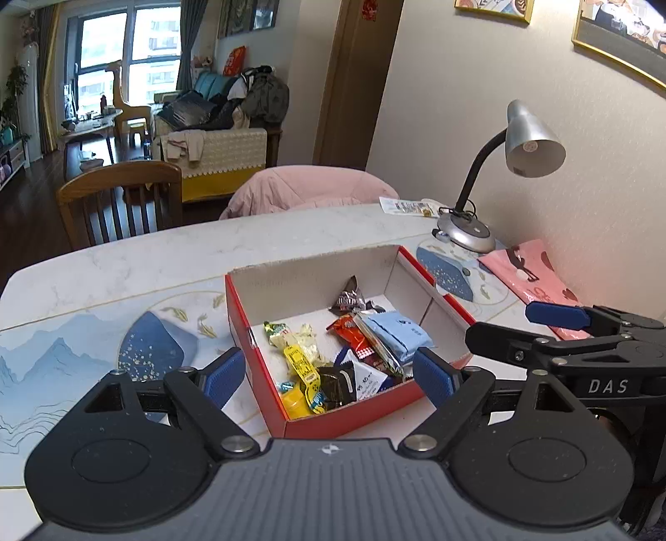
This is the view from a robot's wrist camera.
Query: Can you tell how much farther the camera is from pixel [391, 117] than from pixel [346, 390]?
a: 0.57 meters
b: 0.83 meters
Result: b
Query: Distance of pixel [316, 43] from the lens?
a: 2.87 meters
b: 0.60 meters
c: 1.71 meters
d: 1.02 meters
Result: c
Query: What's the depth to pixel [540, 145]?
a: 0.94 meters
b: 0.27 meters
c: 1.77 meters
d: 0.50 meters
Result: d
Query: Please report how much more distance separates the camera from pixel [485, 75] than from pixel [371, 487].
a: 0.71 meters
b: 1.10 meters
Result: a
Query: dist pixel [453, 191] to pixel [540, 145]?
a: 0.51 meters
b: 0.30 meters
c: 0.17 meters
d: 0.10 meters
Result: a
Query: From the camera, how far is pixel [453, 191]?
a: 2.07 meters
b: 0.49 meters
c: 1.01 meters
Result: c
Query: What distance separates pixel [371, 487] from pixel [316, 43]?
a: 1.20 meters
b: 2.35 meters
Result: b
